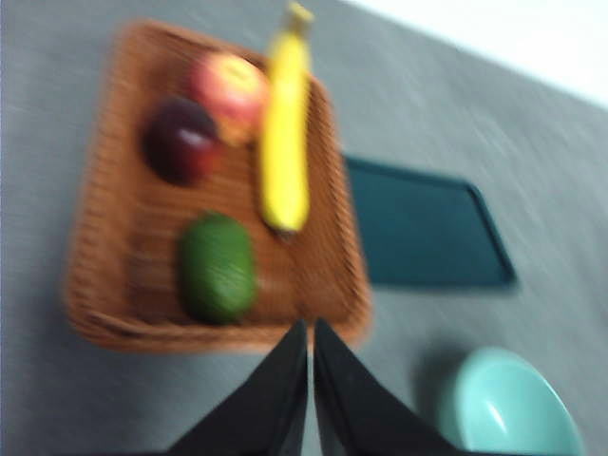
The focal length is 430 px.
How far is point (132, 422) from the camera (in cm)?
26.6
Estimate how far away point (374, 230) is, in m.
0.446
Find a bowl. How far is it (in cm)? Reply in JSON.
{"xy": [499, 408], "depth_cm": 38.6}
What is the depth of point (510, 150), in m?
0.684
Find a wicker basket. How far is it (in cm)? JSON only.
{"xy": [121, 296], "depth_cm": 29.2}
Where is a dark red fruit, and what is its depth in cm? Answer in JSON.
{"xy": [182, 146], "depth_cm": 32.3}
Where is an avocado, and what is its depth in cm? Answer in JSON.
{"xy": [216, 268], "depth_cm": 28.0}
